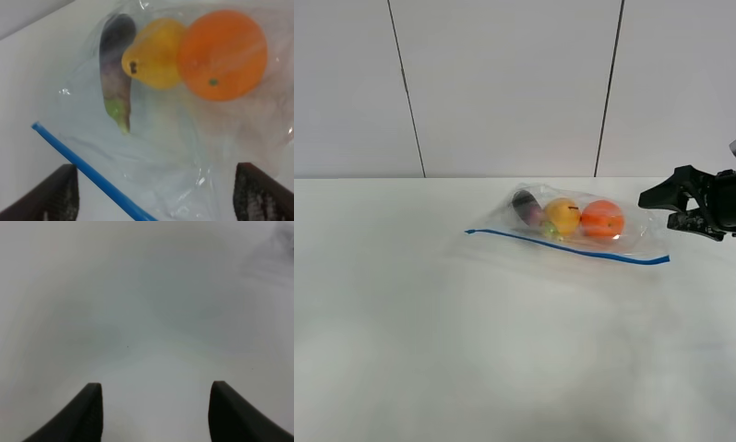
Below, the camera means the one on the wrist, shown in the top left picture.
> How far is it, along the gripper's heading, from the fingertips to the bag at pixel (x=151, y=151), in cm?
About 18.5 centimeters.
